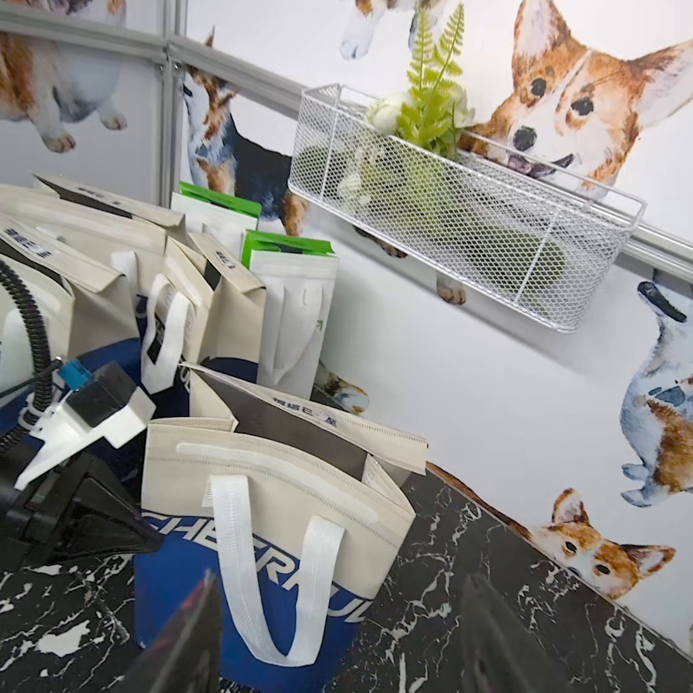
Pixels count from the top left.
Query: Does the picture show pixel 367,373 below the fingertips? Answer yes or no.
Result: No.
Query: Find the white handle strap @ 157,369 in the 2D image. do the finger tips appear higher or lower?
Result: In the 2D image, the finger tips appear lower than the white handle strap @ 157,369.
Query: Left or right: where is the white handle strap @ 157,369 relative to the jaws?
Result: Should be left.
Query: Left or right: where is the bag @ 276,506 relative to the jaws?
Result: Should be left.
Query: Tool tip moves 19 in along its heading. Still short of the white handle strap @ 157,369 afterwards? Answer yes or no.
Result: No.
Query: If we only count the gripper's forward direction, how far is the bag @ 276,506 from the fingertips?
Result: 0.150 m ahead.
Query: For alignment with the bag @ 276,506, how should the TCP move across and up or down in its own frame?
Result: Go 0.048 m left and 0.124 m down.
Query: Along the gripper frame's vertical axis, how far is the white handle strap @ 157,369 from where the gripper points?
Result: It's 0.127 m down.
